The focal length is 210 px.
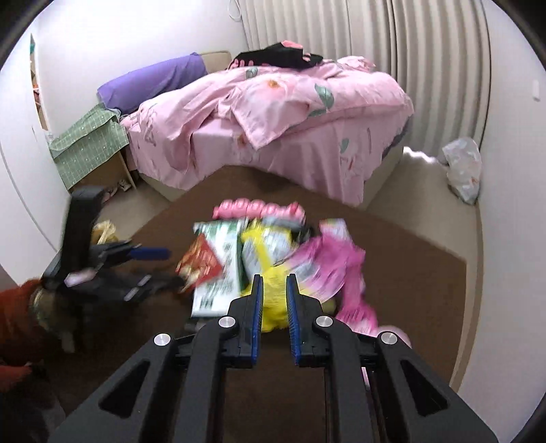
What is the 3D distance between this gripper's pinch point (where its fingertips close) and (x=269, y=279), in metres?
0.079

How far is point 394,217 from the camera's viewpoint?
100.8 centimetres

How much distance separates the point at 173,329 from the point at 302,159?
1.228 ft

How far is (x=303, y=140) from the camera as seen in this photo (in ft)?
1.293

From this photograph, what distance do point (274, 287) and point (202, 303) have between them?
8.2cm

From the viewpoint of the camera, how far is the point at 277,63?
1.920ft

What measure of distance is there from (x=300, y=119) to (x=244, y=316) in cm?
37.9

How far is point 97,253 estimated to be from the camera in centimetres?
18.6

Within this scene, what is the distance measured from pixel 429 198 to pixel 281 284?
4.528ft

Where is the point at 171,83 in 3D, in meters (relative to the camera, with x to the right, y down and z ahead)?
(-0.996, -1.434, 1.517)

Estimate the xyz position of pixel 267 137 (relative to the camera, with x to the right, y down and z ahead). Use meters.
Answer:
(-0.010, -0.163, 0.347)

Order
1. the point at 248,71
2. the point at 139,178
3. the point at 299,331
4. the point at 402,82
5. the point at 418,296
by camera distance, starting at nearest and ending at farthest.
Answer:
the point at 299,331
the point at 418,296
the point at 248,71
the point at 402,82
the point at 139,178

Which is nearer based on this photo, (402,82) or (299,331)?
(299,331)

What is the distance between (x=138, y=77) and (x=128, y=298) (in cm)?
217.5

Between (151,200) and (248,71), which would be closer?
(248,71)

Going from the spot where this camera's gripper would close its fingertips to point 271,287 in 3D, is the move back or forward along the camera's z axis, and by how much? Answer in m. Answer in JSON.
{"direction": "forward", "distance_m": 0.067}

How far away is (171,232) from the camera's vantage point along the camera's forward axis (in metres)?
0.325

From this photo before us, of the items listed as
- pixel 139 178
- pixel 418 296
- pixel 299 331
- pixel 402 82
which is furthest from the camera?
pixel 139 178

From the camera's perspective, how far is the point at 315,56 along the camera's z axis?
0.679 metres

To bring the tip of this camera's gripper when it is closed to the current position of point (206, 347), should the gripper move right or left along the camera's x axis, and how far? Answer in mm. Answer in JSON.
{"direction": "left", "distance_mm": 23}

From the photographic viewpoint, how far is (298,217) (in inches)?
11.47

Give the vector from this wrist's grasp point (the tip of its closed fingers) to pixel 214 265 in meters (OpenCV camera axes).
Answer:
(-0.069, 0.005, 0.106)

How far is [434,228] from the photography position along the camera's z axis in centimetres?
92.5

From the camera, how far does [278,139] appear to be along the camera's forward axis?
389 millimetres

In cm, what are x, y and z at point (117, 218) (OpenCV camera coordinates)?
(-122.9, -9.0, 133.1)

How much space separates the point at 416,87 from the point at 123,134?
2425 millimetres
